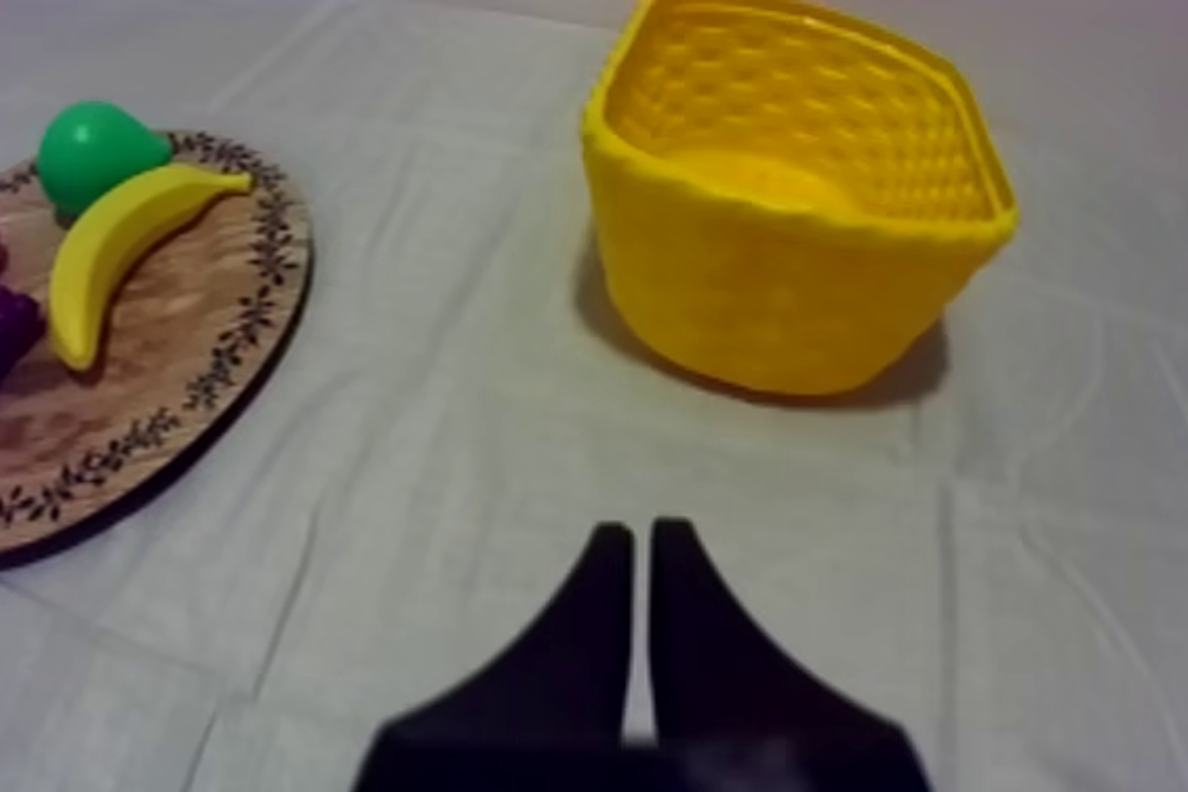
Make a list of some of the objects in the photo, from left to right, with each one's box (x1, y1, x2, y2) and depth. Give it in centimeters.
- green toy pear: [38, 101, 173, 217], 33.9 cm
- yellow toy banana: [48, 164, 253, 371], 32.0 cm
- yellow basket: [583, 0, 1017, 394], 46.6 cm

